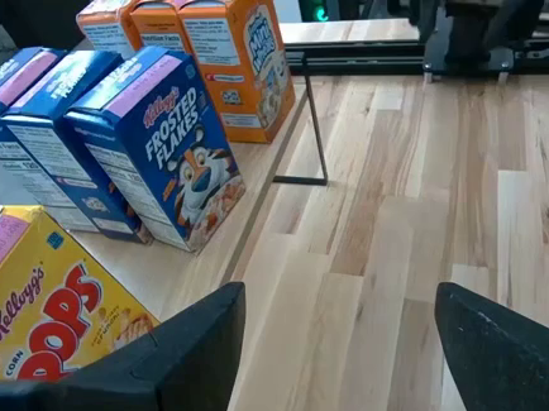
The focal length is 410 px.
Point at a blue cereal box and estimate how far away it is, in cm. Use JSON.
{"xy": [144, 119], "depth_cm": 22.9}
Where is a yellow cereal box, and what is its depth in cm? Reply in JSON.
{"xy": [29, 314], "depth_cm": 17.5}
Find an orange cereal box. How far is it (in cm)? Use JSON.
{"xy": [152, 20], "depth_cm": 30.1}
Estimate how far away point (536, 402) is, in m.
0.067
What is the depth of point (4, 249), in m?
0.165
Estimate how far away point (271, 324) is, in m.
0.422
